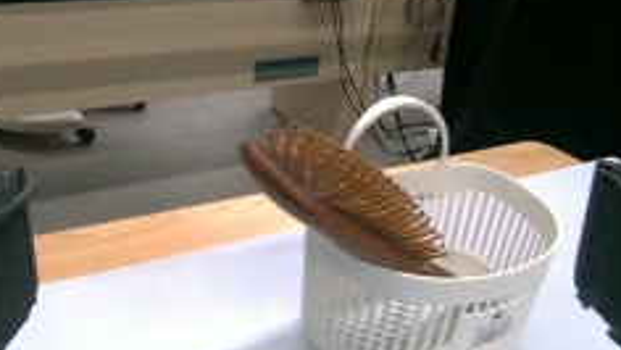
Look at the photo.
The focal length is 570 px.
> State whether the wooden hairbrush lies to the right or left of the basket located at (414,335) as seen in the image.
left
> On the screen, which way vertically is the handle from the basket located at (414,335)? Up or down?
up
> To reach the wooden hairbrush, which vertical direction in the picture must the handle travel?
down
